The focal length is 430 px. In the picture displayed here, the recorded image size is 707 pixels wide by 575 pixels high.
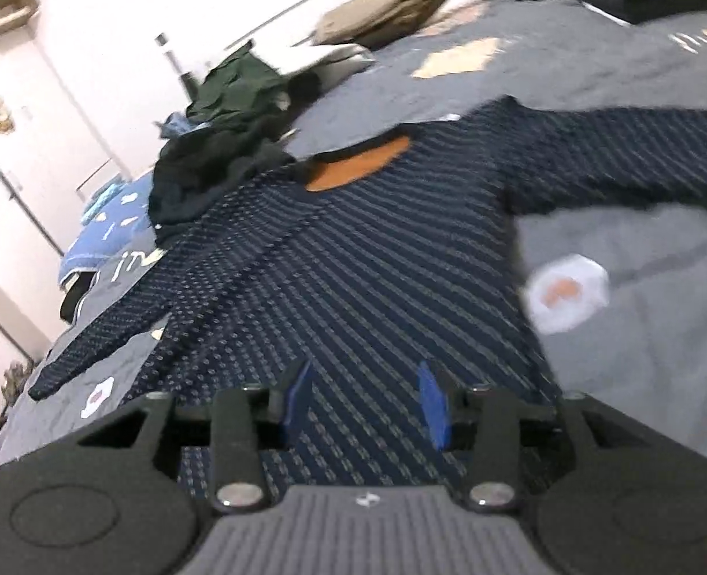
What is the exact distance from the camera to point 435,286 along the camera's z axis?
12.28 inches

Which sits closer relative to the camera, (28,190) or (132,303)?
(132,303)

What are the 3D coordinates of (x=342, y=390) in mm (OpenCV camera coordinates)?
(-8, 71, 291)

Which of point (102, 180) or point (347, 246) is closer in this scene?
point (347, 246)

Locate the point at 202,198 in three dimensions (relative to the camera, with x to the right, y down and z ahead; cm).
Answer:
(-30.1, -17.3, 80.4)

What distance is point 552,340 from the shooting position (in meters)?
0.24

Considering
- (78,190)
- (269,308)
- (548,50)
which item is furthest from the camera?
(78,190)

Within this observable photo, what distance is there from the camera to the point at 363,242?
0.42m

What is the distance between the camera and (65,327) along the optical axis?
182.4 cm

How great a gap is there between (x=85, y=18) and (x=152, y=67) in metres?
0.56

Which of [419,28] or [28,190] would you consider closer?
[419,28]

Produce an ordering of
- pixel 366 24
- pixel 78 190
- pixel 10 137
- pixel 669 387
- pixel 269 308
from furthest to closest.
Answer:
pixel 78 190, pixel 10 137, pixel 366 24, pixel 269 308, pixel 669 387

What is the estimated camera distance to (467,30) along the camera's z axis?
963mm

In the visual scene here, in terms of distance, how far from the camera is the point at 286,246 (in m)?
0.49

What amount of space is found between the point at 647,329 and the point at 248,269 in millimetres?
403

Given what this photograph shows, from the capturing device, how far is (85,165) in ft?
6.93

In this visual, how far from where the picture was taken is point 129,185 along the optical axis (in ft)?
4.11

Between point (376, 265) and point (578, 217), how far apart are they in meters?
0.18

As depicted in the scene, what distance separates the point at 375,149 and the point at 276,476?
18.13 inches

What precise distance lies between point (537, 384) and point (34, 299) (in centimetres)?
224.3

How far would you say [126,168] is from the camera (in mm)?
2351

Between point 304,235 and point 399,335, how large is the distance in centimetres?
23.0

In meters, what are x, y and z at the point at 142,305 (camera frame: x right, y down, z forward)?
(-0.314, 0.030, 0.587)
